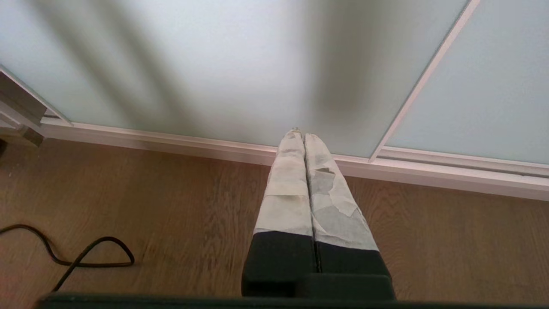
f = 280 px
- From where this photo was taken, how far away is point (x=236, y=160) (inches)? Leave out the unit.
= 30.6
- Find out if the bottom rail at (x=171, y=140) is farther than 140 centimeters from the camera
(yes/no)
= no
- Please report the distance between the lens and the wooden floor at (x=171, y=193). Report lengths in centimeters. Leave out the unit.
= 74.1
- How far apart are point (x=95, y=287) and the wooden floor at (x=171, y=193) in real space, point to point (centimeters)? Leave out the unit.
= 27.0
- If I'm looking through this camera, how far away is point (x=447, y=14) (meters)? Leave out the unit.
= 0.344
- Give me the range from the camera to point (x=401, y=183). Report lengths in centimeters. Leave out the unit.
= 78.3
